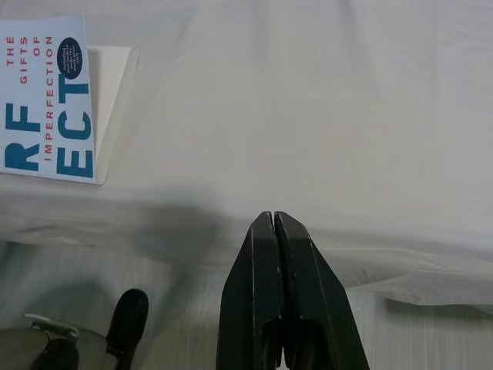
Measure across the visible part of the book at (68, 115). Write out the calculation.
Real size ≈ 14.7 cm
Edge pixels: (68, 16), (68, 179)
Size in pixels = 179 - 16 = 163 px
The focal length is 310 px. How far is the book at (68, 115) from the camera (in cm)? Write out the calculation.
Distance = focal length * real size / size in pixels = 310 * 14.7 / 163 = 28.0 cm
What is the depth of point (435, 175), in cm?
28.0
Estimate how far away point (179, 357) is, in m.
0.667
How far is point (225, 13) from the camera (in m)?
0.343
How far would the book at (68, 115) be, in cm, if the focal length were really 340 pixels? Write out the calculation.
Distance = focal length * real size / size in pixels = 340 * 14.7 / 163 = 30.7 cm
